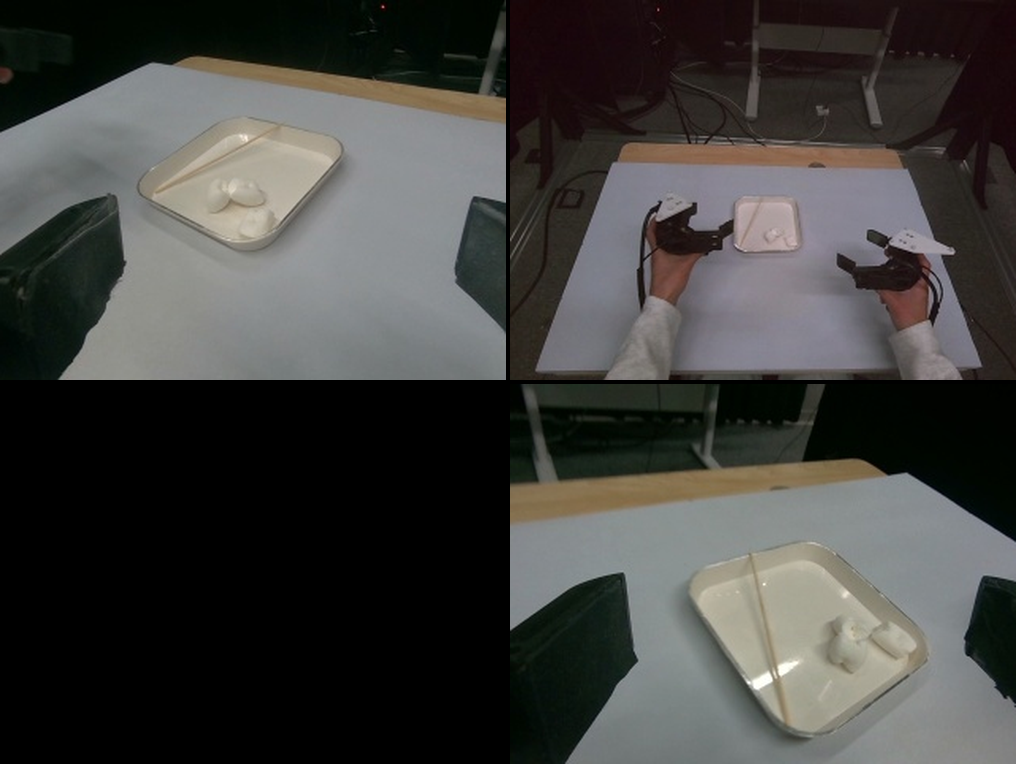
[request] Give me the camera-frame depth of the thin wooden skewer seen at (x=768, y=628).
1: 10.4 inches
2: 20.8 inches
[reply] 1
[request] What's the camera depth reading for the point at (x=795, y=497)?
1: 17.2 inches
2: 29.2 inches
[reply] 1
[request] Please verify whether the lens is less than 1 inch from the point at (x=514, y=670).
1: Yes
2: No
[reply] 2
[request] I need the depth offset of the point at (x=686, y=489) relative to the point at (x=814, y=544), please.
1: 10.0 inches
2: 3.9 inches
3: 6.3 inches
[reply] 2
